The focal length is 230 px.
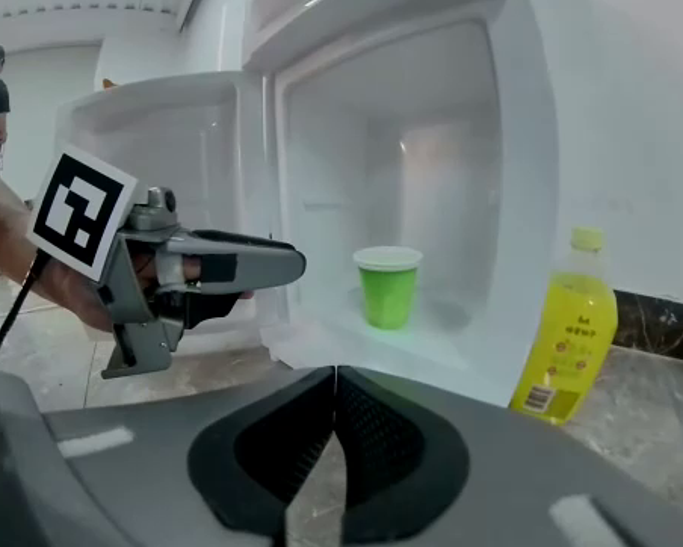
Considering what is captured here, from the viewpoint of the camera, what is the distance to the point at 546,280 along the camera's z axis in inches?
4.82

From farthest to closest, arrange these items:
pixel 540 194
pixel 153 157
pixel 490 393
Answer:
pixel 153 157
pixel 490 393
pixel 540 194

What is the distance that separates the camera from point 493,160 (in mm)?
233

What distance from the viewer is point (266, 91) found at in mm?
228

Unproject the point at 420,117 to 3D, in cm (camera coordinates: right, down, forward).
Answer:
(11.6, -22.3, 27.5)

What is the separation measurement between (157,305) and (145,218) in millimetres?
63

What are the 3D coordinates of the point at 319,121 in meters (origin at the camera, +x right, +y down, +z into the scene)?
(-0.030, -0.209, 0.274)

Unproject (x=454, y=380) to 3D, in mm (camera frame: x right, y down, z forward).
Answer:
(102, 98, 188)

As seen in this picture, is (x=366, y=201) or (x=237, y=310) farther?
(x=366, y=201)

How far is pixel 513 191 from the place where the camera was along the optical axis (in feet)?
0.41

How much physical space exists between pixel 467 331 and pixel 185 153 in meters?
0.41

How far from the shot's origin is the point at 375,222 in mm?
367

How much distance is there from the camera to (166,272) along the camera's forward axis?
0.398ft

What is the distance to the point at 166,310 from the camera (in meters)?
0.14

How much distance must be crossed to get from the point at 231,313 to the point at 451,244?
324mm

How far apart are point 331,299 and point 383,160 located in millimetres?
230

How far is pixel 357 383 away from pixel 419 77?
1.010 ft

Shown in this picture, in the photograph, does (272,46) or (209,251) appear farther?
(272,46)

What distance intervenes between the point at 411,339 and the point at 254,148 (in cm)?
28.7

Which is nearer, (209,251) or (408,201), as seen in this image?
(209,251)

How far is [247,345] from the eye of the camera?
13.72 inches

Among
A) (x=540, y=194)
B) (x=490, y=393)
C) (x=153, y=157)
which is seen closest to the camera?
(x=540, y=194)

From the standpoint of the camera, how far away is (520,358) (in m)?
0.14
